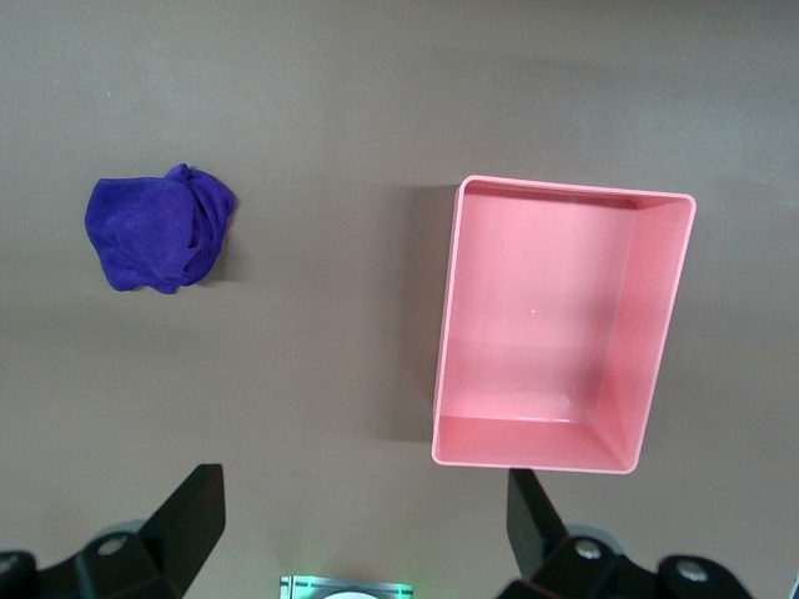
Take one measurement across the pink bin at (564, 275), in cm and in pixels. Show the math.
True size: about 32.9 cm
Opposite edges: (547, 468), (577, 187)
Size in pixels = sqrt((577 - 547)^2 + (468 - 187)^2) = 283 px
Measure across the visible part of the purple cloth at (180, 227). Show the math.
True size: about 16.7 cm
Opposite edges: (93, 244), (228, 219)
Size in pixels = sqrt((228 - 93)^2 + (244 - 219)^2) = 137 px
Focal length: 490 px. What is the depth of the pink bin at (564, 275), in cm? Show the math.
Distance from the camera = focal length * true size / size in pixels = 490 * 32.9 / 283 = 57.0 cm
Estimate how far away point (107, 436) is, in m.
0.641
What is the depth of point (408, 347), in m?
0.618
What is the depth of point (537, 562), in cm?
11.5
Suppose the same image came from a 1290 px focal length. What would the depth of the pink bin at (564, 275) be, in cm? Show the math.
Distance from the camera = focal length * true size / size in pixels = 1290 * 32.9 / 283 = 150.0 cm
